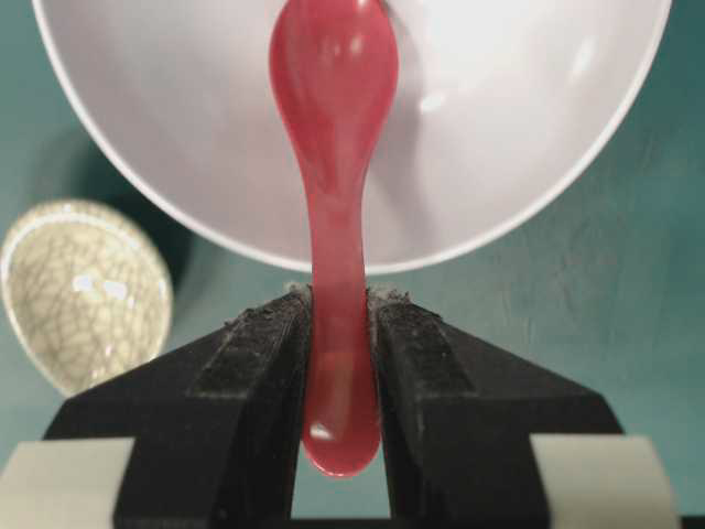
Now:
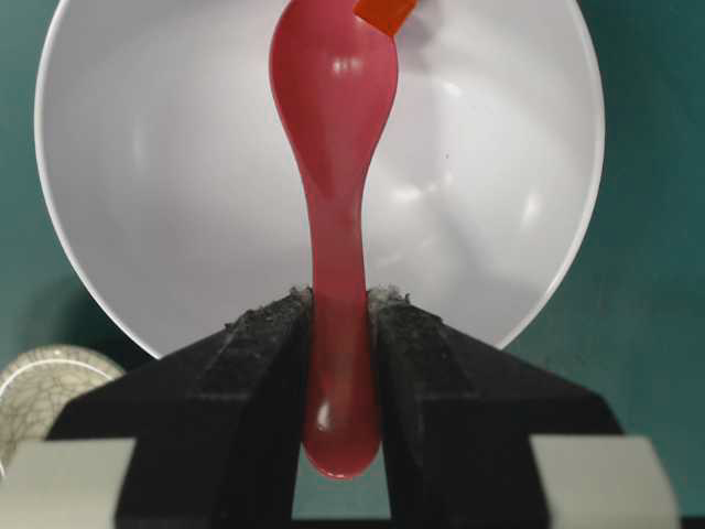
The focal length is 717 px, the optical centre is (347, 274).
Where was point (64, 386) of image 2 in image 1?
[76, 245]
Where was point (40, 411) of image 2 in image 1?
[53, 271]
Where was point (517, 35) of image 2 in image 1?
out of view
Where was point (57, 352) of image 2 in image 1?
[67, 206]
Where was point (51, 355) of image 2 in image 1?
[60, 210]
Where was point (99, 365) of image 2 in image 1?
[112, 220]
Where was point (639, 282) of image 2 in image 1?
[692, 137]
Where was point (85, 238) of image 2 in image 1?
[87, 72]
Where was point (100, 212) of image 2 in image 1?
[103, 43]
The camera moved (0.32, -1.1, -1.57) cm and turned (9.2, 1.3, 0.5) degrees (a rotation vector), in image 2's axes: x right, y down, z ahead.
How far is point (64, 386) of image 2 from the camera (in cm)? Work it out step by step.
Same point in image 1: (76, 245)
Lens distortion: small
Corrected for the turn = (76, 245) rotated by (-9.2, -1.3, -0.5) degrees = (56, 363)
Disparity in y = 363 − 386 = -23 px
Pixels from centre = 363 − 274 = 89 px
Depth = (focal length × move down − pixels from centre × move ahead) / disparity = (717 × (-1.1) − 89 × (-1.57)) / (-23) = (-788.7 − (-139.73)) / (-23) = -648.97 / (-23) = 28.2 cm
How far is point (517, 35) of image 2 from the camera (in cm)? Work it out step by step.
Same point in image 1: out of view, so can't triangulate
Depth ≈ 20.3 cm
